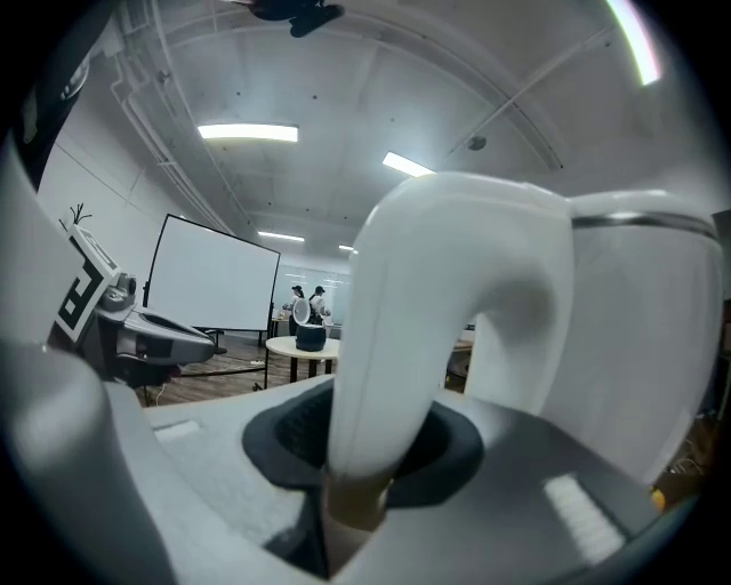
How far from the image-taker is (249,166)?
2.64 metres

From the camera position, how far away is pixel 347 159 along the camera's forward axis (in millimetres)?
2609

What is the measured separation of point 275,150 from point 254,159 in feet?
1.86

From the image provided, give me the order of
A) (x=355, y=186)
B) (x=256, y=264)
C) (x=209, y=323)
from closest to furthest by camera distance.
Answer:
(x=209, y=323) → (x=256, y=264) → (x=355, y=186)

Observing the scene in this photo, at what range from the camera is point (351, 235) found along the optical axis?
5579mm

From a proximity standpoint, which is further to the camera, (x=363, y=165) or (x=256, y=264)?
(x=363, y=165)

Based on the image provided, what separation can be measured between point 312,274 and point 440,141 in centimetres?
466.3

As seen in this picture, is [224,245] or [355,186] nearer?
[224,245]

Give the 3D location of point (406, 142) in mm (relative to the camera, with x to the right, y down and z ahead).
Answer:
(610, -2312, 2138)

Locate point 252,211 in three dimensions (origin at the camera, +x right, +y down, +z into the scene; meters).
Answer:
(-3.372, -2.388, 4.336)

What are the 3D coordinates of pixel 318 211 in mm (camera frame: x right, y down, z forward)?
(-1318, -2191, 4381)

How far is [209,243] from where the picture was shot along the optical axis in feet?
4.01

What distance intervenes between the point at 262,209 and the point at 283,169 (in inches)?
77.08

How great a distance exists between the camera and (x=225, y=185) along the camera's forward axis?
9.876 ft

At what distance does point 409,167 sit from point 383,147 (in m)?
1.05

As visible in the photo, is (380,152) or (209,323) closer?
(209,323)

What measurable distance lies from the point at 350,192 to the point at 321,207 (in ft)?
3.33

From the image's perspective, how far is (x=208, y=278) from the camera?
1239 millimetres

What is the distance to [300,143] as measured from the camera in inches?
88.21

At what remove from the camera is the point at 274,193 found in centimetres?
357.1

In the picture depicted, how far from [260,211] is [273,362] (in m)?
4.16

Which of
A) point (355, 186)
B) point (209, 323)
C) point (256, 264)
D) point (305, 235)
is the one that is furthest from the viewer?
point (305, 235)

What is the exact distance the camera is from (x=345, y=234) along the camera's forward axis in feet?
18.12
